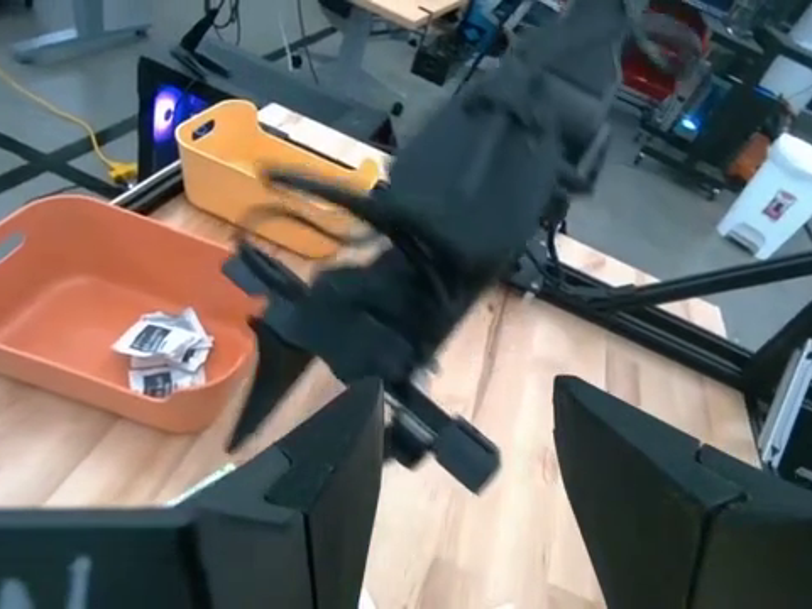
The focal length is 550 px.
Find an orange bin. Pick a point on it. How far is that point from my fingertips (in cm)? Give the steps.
Where the fingertips would meet: pixel (473, 405), depth ≈ 11.0 cm
Orange bin: pixel (51, 285), depth ≈ 45.0 cm
Ahead = object depth − fingertip depth = 45.0 − 11.0 = 34.0 cm
Right of the fingertips ≈ -31.7 cm
Down from the fingertips ≈ -3.9 cm
Total distance = √(ahead² + right² + down²) = √(34.0² + (-31.7)² + (-3.9)²) = 46.6 cm
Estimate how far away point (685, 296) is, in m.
0.642
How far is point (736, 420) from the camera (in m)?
0.655
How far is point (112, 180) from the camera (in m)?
1.852
